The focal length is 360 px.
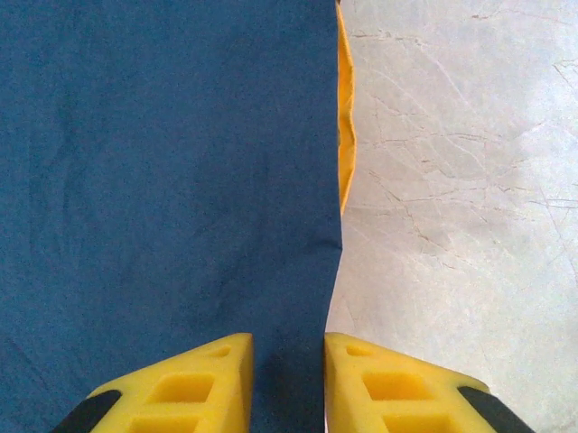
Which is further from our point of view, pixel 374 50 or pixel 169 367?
pixel 374 50

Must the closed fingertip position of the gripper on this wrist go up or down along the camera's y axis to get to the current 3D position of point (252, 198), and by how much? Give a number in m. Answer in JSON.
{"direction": "up", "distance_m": 0.043}

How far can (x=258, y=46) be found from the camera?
14.1 cm

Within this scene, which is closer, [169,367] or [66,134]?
[169,367]

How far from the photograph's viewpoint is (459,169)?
0.138 m

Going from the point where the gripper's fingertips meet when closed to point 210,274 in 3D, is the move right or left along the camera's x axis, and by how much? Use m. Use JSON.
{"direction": "left", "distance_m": 0.031}

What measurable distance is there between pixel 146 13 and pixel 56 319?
13.5cm

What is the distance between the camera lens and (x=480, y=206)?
0.138 m

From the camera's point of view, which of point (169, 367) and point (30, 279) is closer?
point (169, 367)

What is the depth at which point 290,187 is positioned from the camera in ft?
0.462

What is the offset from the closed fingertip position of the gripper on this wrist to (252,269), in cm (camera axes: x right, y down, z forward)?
(-1.3, -1.5, 4.9)

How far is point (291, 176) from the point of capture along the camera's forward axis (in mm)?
141

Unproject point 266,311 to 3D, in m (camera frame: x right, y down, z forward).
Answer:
(-0.006, 0.036, 0.134)

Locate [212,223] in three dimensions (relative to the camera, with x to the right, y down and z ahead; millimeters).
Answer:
(-29, 2, 147)

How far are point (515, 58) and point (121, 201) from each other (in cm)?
16.7

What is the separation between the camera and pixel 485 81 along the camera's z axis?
5.33 inches

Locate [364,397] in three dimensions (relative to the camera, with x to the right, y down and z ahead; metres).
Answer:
(0.014, 0.031, 0.060)

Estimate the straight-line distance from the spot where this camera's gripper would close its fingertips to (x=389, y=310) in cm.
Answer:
6.5

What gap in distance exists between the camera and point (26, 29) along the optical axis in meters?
0.147

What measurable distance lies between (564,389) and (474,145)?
4.03 inches

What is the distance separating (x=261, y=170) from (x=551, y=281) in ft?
0.400

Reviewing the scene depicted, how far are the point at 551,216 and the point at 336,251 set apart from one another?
84 millimetres

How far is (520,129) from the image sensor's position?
0.135 meters

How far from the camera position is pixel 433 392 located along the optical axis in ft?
0.202

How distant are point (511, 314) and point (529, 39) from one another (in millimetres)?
106
